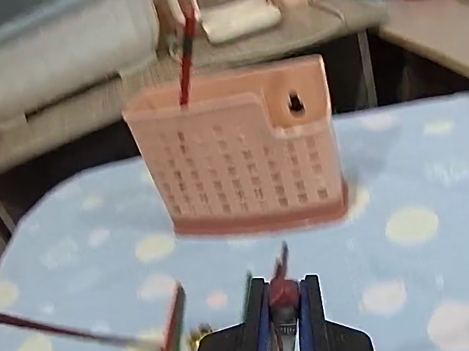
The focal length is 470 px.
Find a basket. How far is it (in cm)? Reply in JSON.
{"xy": [238, 155], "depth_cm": 41.1}
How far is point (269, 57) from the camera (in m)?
0.710
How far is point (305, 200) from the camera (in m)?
0.438
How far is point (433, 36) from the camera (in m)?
0.694
